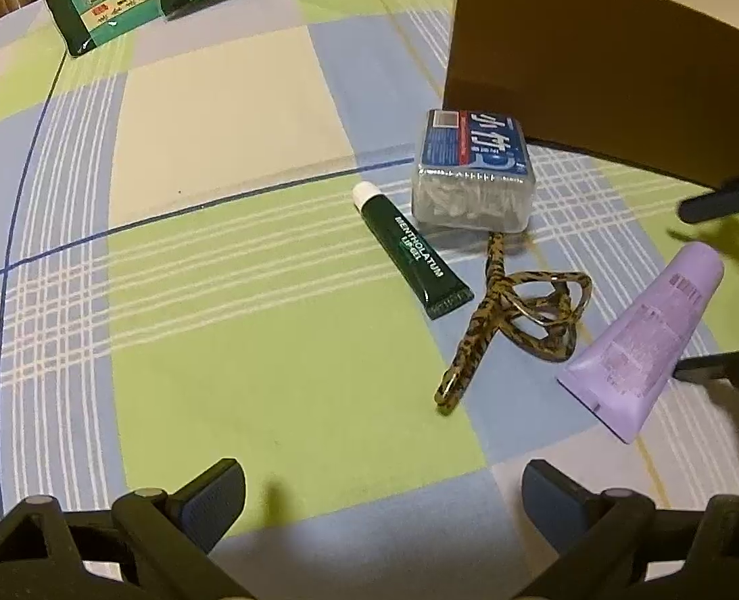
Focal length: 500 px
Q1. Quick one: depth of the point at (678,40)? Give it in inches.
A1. ~8.0in

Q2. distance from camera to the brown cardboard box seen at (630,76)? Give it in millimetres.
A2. ~233mm

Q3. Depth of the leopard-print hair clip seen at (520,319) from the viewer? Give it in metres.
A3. ~0.228m

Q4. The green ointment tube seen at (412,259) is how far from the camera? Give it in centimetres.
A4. ~23.5cm

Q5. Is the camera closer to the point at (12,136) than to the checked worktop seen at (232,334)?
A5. No

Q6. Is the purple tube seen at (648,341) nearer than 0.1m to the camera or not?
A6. No

